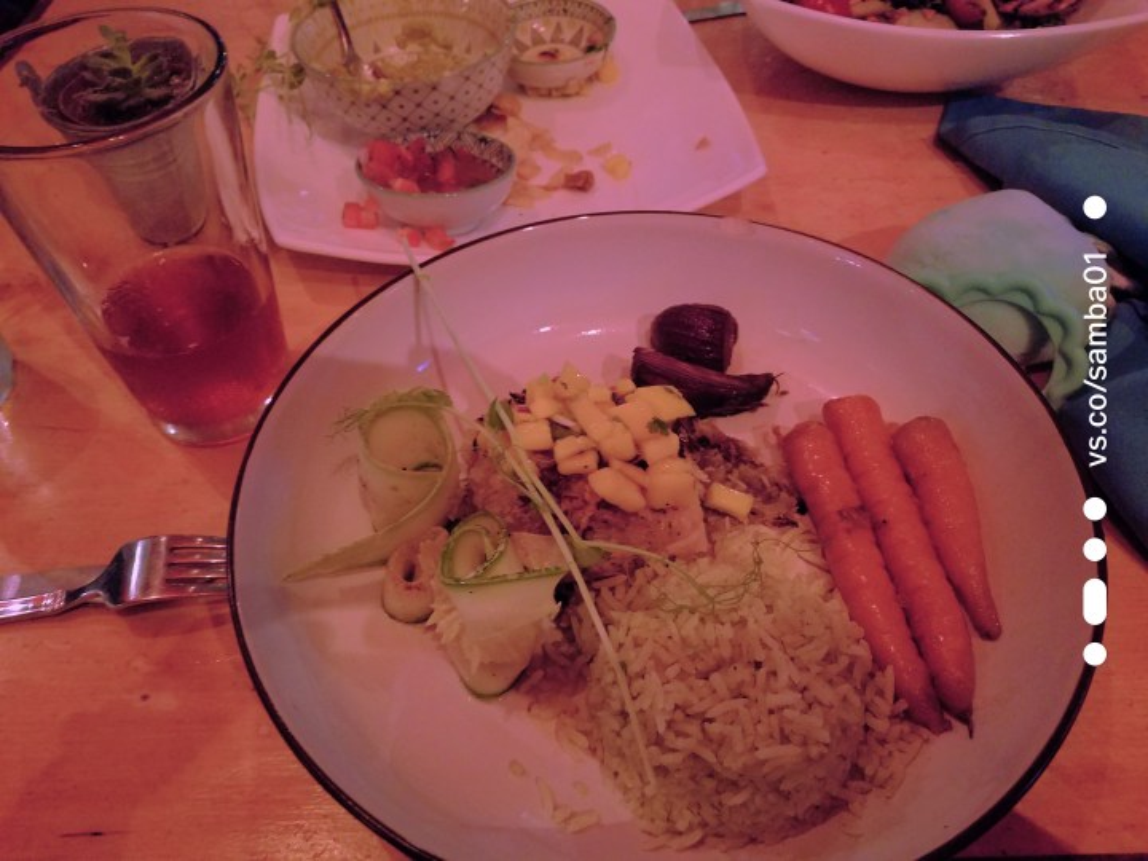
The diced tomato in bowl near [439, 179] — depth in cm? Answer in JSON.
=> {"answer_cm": 44.6}
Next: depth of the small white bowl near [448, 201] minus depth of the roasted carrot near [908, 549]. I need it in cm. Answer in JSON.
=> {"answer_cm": 8.1}
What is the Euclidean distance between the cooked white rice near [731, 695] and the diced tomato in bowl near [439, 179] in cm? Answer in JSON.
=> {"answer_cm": 26.0}
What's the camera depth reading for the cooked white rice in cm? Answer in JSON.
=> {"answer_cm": 29.9}
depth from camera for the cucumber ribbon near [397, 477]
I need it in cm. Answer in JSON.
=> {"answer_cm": 32.7}
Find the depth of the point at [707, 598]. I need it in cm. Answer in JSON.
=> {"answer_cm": 31.2}
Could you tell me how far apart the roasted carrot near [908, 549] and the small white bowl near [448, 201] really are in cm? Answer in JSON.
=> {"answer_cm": 22.7}
